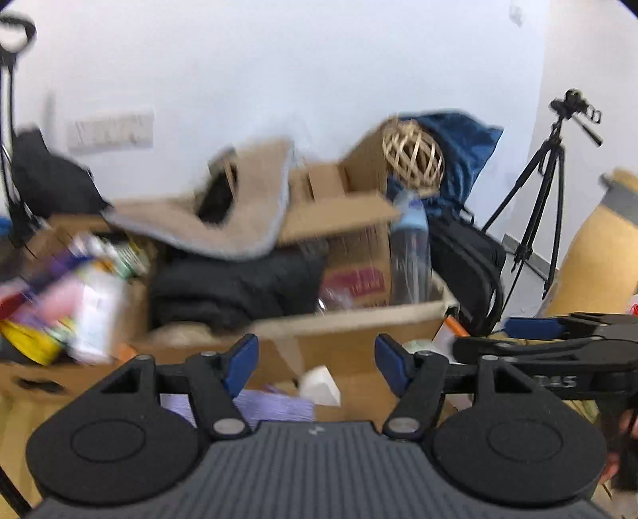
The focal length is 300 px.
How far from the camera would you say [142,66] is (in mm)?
502

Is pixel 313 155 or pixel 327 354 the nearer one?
pixel 327 354

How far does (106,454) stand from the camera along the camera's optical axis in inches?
1.57

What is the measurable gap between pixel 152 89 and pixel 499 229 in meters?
1.36

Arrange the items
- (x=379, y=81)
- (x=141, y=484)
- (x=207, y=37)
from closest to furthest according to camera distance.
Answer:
(x=141, y=484) → (x=207, y=37) → (x=379, y=81)

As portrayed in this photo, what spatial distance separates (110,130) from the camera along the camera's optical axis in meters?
0.56

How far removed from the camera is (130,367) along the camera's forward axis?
8.1 centimetres

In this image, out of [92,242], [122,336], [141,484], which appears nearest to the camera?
[141,484]

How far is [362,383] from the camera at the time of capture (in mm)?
298

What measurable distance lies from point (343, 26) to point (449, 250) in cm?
63.2

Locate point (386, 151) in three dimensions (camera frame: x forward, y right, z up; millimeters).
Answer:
(696, 173, 289)

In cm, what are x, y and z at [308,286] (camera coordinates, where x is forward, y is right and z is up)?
(33.0, -1.0, -2.1)

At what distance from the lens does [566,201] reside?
3.063 feet

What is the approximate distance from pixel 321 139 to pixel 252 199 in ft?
1.35

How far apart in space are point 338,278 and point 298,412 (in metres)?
0.26

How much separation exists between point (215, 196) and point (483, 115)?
0.93 meters

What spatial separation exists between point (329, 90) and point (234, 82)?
24.7cm

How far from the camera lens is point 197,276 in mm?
315

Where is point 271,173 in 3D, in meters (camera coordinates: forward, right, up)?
(0.464, -0.075, 0.151)

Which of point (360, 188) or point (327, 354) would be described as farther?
point (360, 188)

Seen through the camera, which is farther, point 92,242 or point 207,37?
point 207,37

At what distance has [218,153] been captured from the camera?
2.246 ft

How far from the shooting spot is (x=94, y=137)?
21.52 inches
